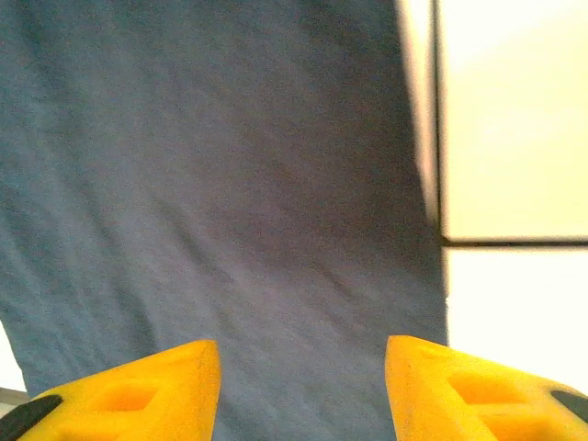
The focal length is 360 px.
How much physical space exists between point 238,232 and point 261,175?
0.027 metres

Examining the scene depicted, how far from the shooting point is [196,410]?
0.075 meters

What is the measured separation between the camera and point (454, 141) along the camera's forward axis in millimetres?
118

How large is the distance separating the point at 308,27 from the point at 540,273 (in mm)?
114

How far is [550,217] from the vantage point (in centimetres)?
11.4

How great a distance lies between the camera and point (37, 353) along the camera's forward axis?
0.714ft

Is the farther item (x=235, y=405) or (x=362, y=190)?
(x=235, y=405)

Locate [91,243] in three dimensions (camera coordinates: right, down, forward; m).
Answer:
(-0.102, 0.009, 0.182)

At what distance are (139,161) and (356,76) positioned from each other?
3.94 inches

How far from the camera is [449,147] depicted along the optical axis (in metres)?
0.119

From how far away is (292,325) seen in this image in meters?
0.155

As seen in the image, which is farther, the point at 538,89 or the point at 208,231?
the point at 208,231

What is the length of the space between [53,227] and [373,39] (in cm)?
17.8

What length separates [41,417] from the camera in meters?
0.058

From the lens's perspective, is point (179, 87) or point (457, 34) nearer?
point (457, 34)

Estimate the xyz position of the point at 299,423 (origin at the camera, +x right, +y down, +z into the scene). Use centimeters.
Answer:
(0.3, 9.1, 16.5)

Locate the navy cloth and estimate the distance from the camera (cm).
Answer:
[249, 184], 14.6 cm

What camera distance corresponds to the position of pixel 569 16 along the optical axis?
10.2 cm
